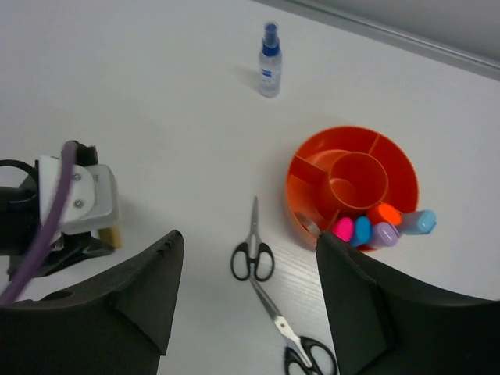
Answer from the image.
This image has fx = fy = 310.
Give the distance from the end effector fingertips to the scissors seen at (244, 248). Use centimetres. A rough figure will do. The gap is 27 cm.
